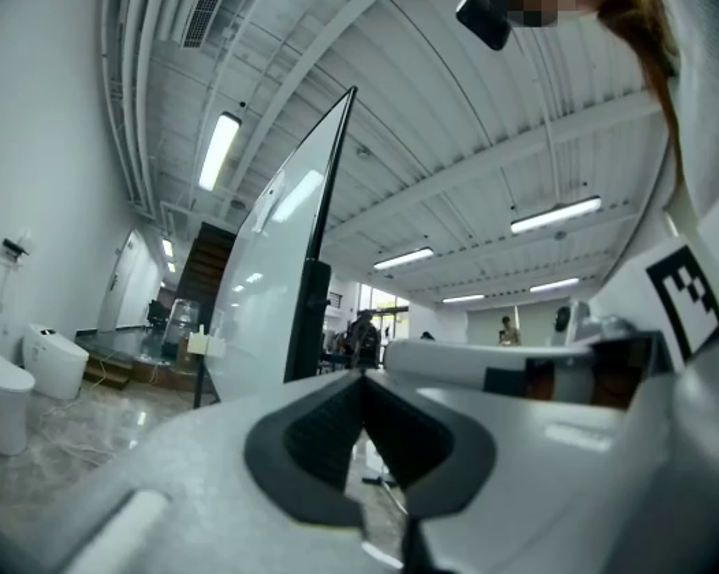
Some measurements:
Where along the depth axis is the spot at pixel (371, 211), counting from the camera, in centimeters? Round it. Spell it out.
Two hundred forty-nine centimetres
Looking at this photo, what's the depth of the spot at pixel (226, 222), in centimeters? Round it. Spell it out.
Two hundred seventy-four centimetres
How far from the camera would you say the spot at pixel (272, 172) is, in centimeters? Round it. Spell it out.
Two hundred centimetres
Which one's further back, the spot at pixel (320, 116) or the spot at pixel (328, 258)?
The spot at pixel (328, 258)
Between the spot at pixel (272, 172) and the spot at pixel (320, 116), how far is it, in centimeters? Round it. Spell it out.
Ninety-two centimetres
